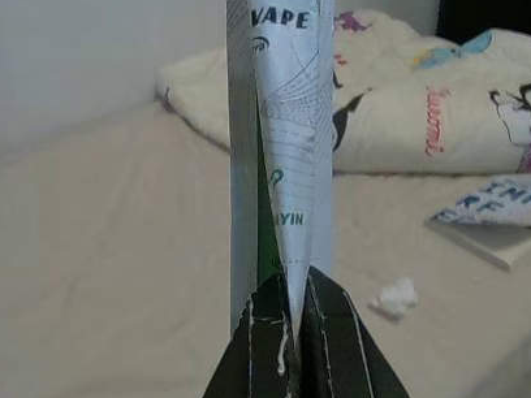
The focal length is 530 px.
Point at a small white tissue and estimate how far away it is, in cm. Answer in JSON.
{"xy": [396, 298], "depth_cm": 67.2}
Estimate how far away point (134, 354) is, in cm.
63.1
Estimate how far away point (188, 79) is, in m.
1.138
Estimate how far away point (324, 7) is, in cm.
11.2
